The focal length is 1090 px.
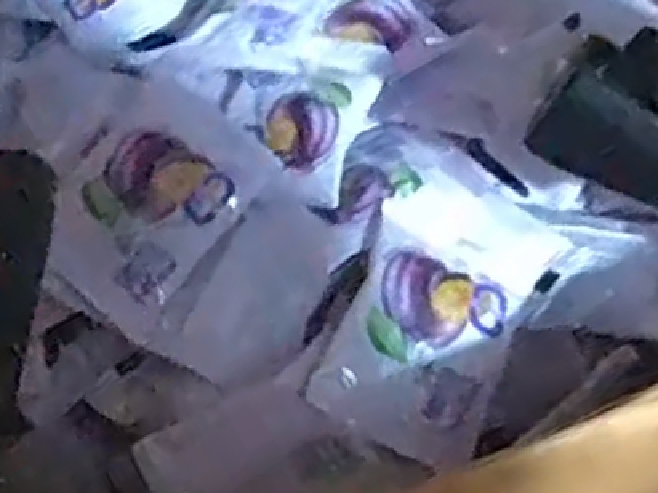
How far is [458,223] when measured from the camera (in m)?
0.357

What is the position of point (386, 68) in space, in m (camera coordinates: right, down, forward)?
(0.019, -0.061, 0.384)

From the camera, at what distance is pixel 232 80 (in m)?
0.382

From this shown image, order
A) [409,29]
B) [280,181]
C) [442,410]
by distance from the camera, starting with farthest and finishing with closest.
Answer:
[409,29] > [280,181] > [442,410]

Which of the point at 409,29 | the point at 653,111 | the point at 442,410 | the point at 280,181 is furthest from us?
the point at 409,29

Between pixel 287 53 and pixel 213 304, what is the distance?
0.098m

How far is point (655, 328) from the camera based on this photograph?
0.355 meters

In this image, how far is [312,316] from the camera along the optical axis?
13.11 inches

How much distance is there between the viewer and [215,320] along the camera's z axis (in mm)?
335

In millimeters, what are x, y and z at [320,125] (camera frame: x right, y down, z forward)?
(-3, -39, 361)

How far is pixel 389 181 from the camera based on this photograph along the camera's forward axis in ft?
1.170

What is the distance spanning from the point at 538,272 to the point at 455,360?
0.157ft

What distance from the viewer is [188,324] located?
334mm

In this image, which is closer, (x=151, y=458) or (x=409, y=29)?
(x=151, y=458)

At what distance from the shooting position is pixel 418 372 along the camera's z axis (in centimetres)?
32.4

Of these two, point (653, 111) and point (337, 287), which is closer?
point (653, 111)

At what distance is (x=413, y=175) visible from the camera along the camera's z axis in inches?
14.14

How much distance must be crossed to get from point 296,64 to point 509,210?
8.7 centimetres

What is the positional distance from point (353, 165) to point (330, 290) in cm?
4.7

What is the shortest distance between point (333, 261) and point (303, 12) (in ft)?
0.330

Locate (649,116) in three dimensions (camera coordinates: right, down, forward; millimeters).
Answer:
(78, -32, 287)

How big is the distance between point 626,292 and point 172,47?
17.4 centimetres

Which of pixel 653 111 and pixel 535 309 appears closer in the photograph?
pixel 653 111
